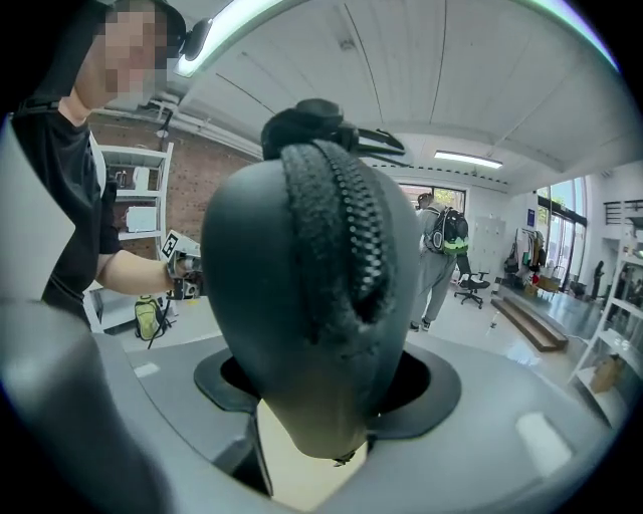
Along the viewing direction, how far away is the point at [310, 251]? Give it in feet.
0.2
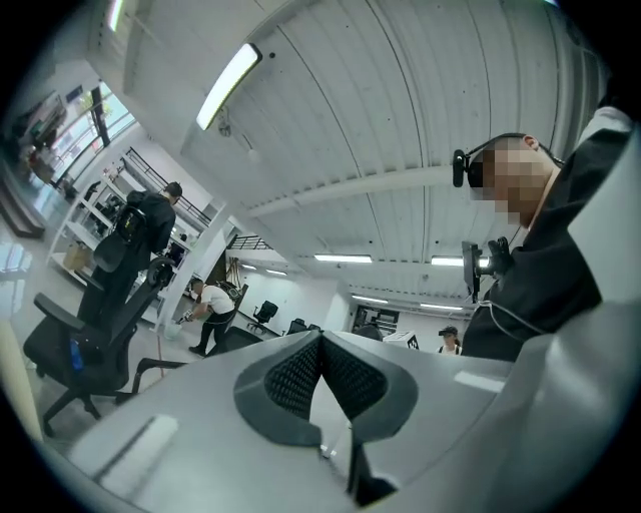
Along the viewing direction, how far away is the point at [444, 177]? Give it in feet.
3.8
